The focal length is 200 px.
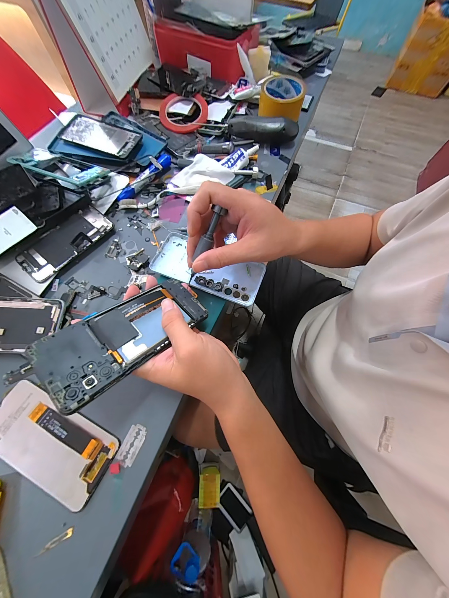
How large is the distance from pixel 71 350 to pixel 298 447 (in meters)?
0.470

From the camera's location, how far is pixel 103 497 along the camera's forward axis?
21.3 centimetres

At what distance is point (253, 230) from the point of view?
0.707 feet

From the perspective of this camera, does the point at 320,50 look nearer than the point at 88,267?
No

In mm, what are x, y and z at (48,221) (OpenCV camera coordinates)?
(-289, -127, 321)

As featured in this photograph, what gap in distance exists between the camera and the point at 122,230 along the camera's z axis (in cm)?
34.7

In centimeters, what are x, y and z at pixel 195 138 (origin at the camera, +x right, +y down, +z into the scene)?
(-6.4, -34.8, 42.5)

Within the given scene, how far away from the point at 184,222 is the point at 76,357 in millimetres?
264

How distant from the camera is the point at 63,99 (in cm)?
161.5

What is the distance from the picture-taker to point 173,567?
48.4cm

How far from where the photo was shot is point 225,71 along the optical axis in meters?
0.481

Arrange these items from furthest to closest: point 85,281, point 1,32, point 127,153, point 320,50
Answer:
1. point 1,32
2. point 320,50
3. point 127,153
4. point 85,281

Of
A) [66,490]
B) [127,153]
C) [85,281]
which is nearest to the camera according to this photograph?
[66,490]

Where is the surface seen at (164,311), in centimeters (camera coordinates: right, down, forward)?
(-6.6, 1.4, 21.5)

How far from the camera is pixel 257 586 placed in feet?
2.145

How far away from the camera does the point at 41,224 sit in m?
0.317

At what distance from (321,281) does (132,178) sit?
522 millimetres

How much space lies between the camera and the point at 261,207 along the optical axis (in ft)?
0.688

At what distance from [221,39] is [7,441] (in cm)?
78.1

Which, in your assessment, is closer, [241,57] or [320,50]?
[241,57]

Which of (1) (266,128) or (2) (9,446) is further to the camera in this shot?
(1) (266,128)

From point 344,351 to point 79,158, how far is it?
1.916 feet

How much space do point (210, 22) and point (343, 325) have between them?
0.696 meters
